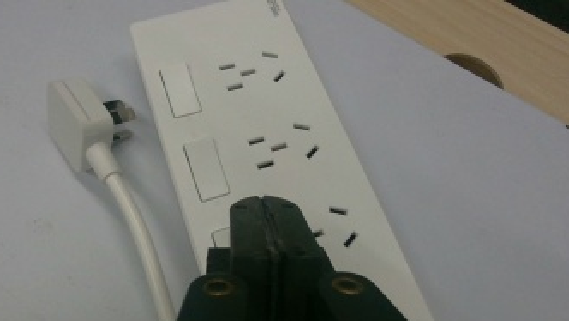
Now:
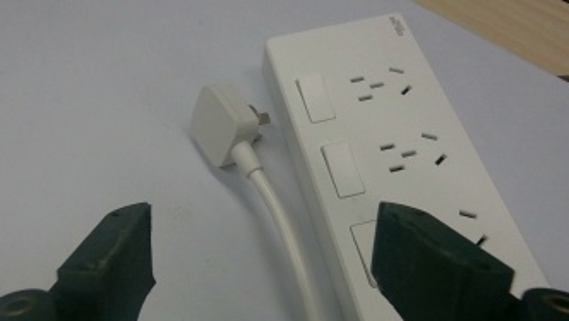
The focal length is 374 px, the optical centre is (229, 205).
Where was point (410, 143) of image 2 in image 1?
[280, 135]
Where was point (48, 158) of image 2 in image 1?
out of view
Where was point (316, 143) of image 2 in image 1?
[178, 140]
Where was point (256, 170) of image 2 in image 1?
[111, 175]
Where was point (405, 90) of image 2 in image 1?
[278, 76]
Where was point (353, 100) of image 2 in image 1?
[222, 90]
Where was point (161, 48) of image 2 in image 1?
[24, 37]
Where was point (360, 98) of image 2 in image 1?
[229, 88]
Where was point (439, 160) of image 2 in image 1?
[311, 153]
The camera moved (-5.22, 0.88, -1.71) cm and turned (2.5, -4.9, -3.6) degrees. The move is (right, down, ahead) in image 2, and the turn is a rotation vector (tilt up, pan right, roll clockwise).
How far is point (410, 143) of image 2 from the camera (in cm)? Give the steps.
Match in image 1: (280, 135)
Lens distortion: small
Without the rotation = (280, 135) rotated by (-2.5, 4.9, 3.6) degrees = (316, 155)
Disparity in x = 316 − 410 = -94 px
Pixels from centre = 316 − 229 = 87 px
Depth = (focal length × move right − pixels from centre × move ahead) ÷ disparity = (374 × (-5.22) − 87 × (-1.71)) ÷ (-94) = (-1952.28 − (-148.77)) ÷ (-94) = -1803.51 ÷ (-94) = 19.2 cm
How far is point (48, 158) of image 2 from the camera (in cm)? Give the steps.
Match in image 1: out of view, so can't triangulate
Estimated depth ≈ 22.7 cm
